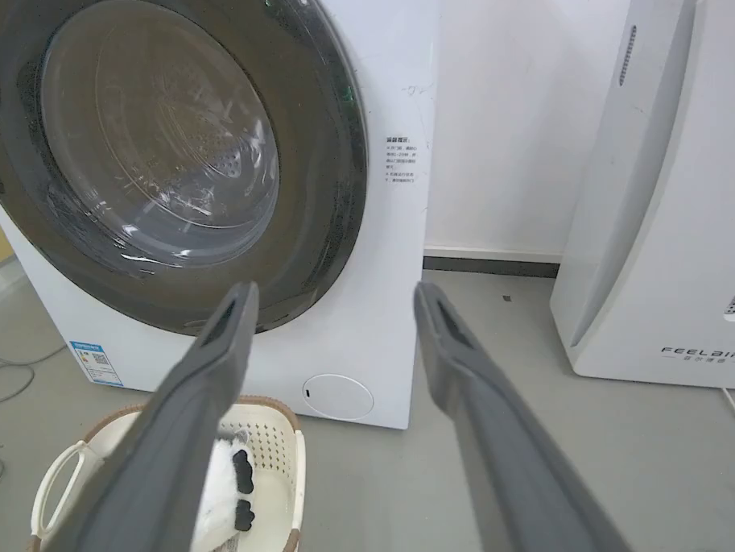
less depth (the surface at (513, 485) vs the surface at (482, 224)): the surface at (513, 485)
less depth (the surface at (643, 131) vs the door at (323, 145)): the door at (323, 145)
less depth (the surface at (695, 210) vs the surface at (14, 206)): the surface at (14, 206)
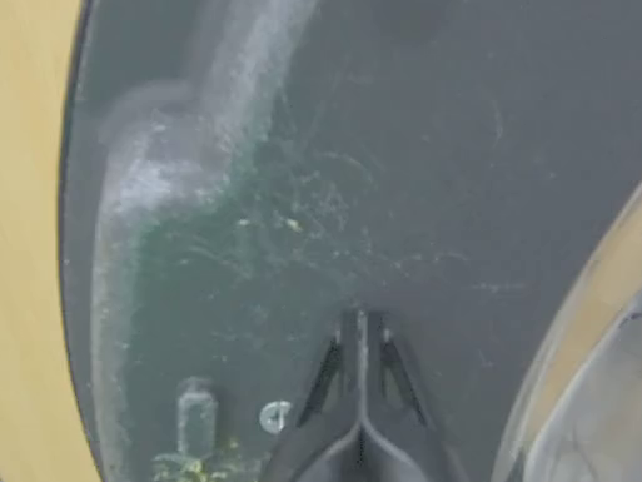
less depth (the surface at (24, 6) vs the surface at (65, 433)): the surface at (24, 6)
